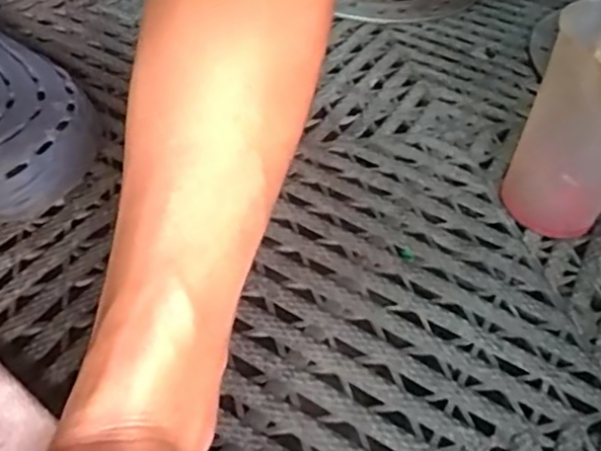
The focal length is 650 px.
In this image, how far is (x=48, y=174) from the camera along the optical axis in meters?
0.360

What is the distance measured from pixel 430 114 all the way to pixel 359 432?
245mm

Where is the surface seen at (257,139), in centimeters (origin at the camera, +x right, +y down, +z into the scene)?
(-1.7, -3.3, 24.8)

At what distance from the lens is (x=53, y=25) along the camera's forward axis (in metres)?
0.514

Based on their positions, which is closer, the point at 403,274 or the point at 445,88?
the point at 403,274

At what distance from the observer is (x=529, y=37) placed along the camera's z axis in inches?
21.51

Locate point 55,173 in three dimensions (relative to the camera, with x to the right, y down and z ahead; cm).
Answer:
(-13.6, -3.0, 36.3)

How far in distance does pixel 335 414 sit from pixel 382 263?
0.306 ft

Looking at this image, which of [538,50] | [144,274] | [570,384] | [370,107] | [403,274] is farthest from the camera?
[538,50]

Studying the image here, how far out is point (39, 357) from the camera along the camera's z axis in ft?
1.040

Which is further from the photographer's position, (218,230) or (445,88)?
(445,88)

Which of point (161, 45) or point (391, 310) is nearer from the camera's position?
point (161, 45)

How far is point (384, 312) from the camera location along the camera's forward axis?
0.347 metres

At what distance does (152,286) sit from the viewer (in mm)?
233

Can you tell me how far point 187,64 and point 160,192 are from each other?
0.163 feet

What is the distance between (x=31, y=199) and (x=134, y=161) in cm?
12.9

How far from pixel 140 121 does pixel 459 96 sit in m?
0.294

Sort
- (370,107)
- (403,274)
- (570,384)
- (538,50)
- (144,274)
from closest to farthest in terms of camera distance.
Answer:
(144,274), (570,384), (403,274), (370,107), (538,50)

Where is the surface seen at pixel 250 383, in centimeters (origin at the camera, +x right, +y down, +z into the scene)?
(-2.3, 7.2, 31.2)

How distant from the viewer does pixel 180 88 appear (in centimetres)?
24.4

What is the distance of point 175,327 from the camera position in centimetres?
23.2

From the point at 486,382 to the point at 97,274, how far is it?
0.678 feet

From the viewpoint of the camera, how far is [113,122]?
17.16 inches
